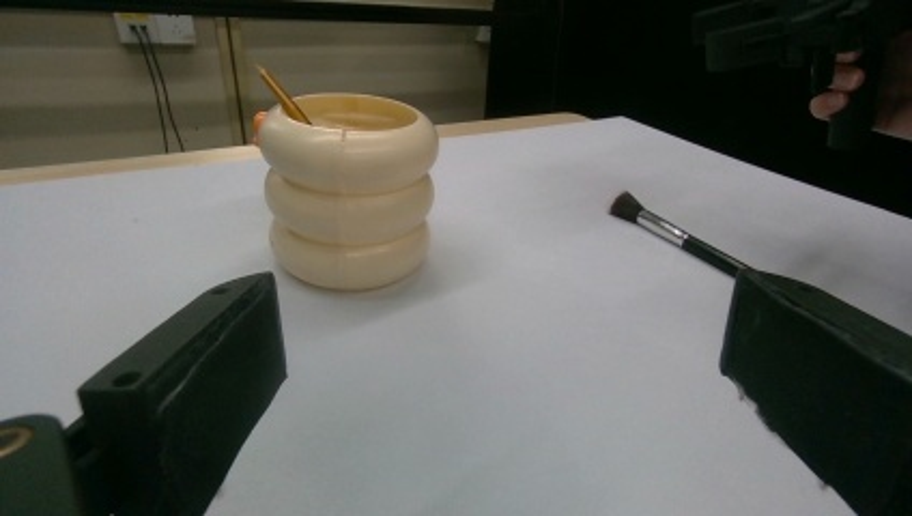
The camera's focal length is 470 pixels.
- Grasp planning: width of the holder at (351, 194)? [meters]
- Roughly 0.095 meters
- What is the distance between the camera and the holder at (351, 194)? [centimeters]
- Roughly 24.9 centimeters
